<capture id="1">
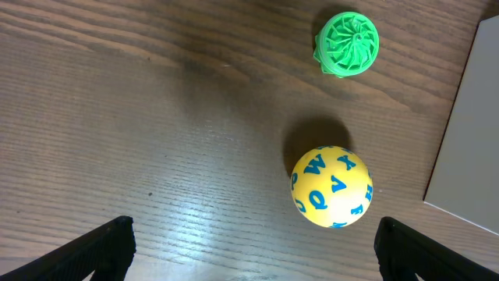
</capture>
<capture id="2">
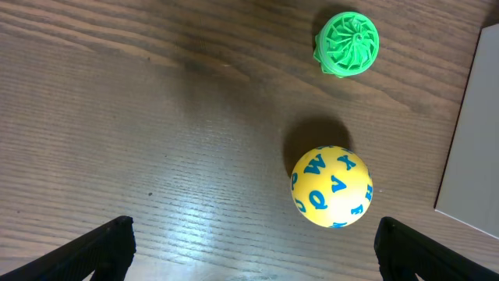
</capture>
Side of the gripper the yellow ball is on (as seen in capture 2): right
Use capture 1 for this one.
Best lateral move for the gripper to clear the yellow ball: left.
